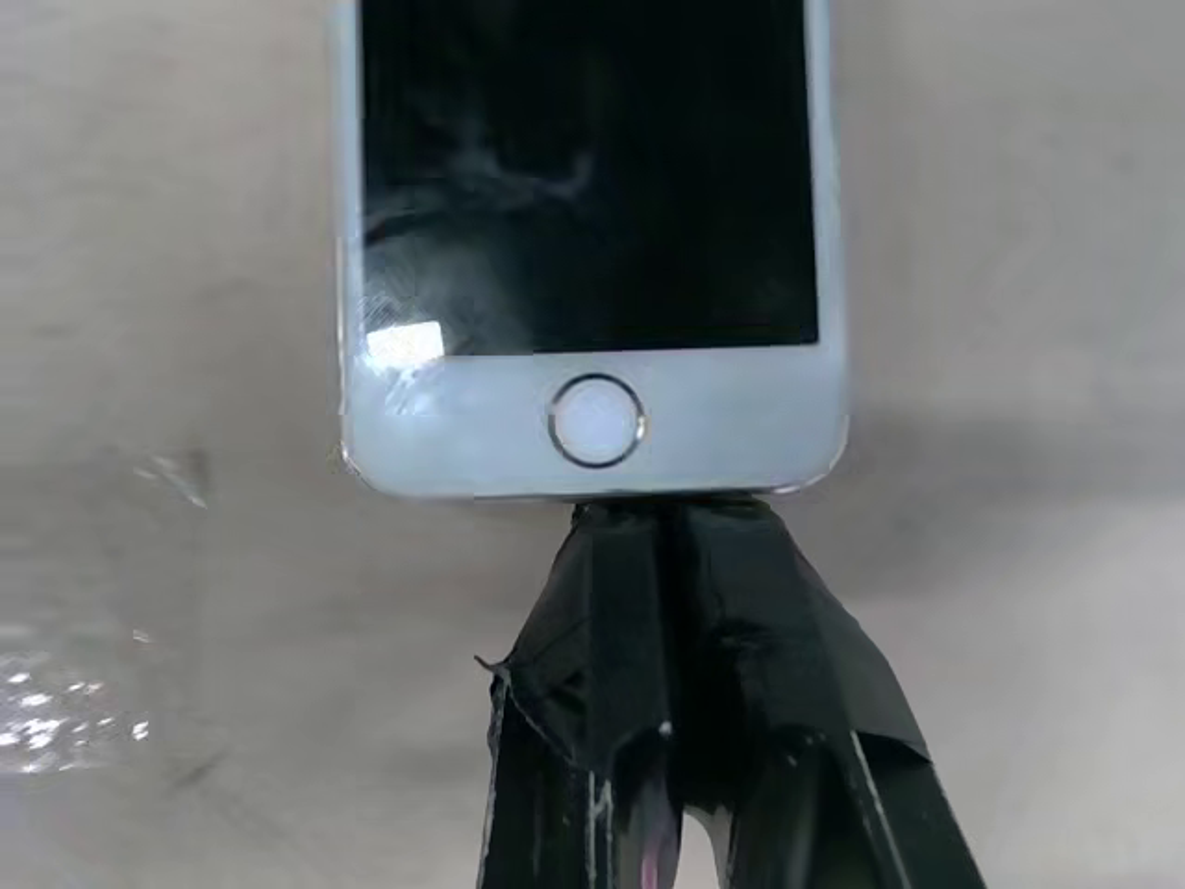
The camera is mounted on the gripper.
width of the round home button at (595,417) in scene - 1 cm
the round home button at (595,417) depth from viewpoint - 8 cm
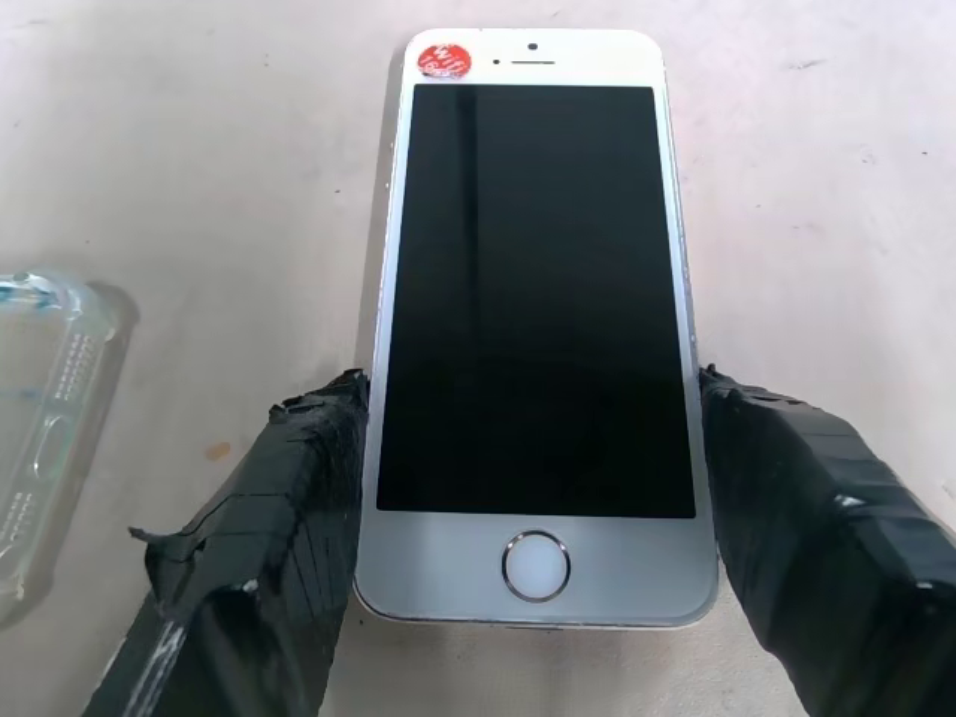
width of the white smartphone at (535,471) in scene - 5 cm
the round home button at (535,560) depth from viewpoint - 9 cm
